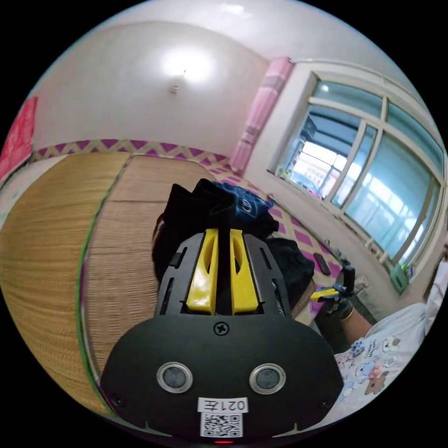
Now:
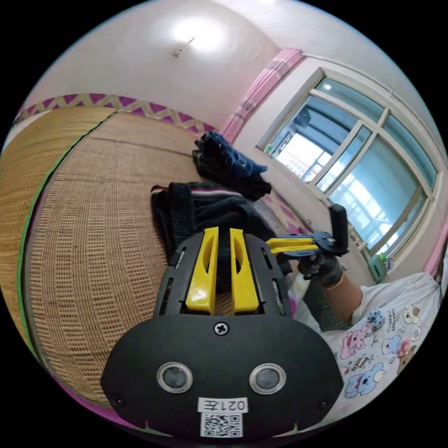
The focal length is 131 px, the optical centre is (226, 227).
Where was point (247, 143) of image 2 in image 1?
[258, 168]
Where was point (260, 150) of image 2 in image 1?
[271, 173]
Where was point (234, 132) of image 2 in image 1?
[244, 159]
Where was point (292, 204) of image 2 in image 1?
[308, 224]
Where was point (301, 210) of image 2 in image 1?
[318, 229]
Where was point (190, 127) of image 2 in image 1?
[202, 160]
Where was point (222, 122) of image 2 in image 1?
[232, 149]
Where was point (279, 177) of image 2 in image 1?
[293, 199]
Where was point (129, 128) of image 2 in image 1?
[144, 180]
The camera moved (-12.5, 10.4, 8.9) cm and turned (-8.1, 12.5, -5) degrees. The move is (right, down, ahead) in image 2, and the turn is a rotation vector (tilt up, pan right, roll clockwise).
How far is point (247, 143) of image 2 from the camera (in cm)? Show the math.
Same point in image 1: (258, 168)
Lens distortion: too large to triangulate
Depth by eye ≈ 166.3 cm
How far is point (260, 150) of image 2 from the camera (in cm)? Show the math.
Same point in image 1: (271, 173)
Lens distortion: too large to triangulate
Depth by eye ≈ 155.5 cm
